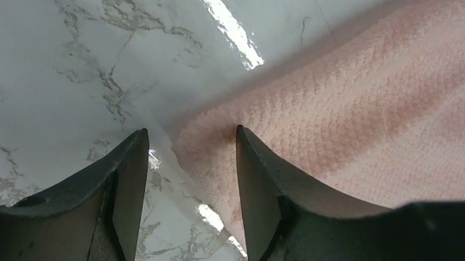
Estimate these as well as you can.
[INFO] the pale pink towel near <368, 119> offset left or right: 9.4 centimetres right.
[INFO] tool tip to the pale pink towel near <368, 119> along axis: 2.1 centimetres.
